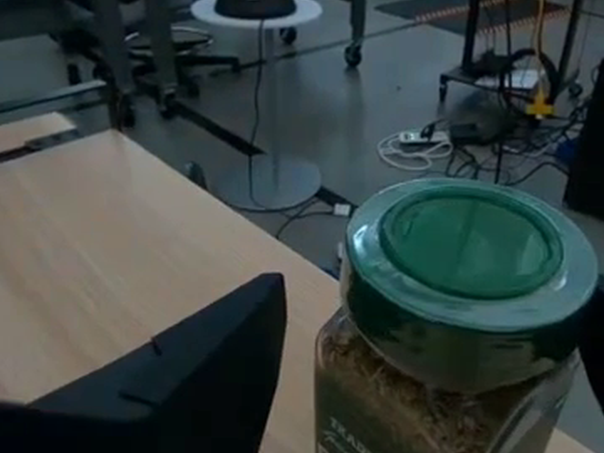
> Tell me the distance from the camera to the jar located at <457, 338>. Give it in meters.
0.08
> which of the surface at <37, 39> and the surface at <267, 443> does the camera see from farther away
surface at <37, 39>
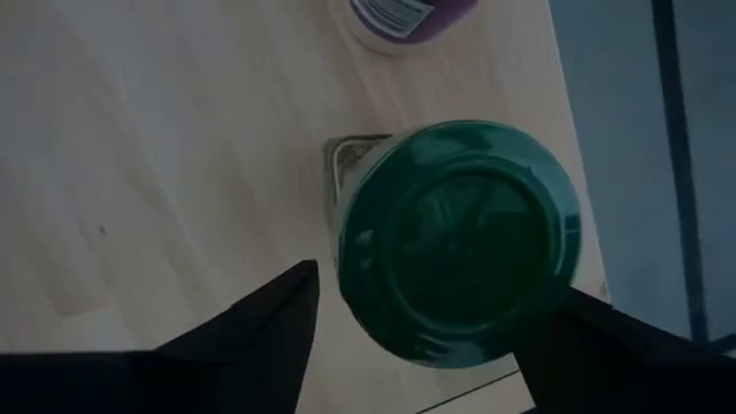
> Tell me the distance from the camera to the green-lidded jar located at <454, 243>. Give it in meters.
0.07
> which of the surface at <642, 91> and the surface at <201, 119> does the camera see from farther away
surface at <642, 91>
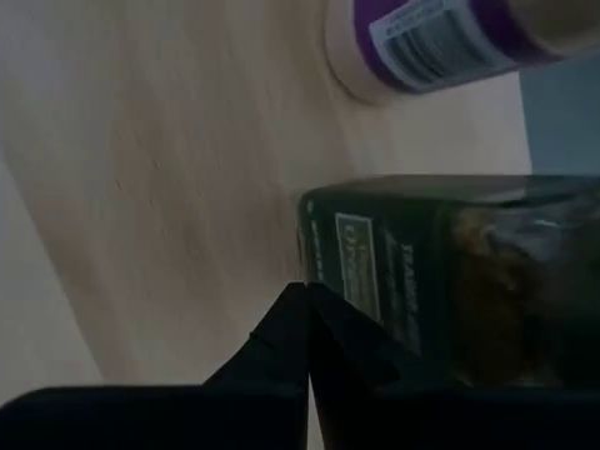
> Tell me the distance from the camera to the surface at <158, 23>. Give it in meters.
0.12
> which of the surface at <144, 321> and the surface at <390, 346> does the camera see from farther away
surface at <144, 321>
